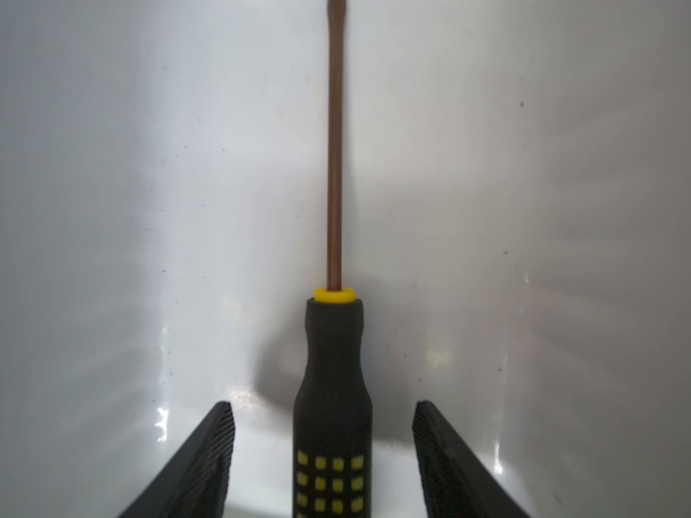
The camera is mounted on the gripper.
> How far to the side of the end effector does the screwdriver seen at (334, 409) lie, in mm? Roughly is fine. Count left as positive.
-2
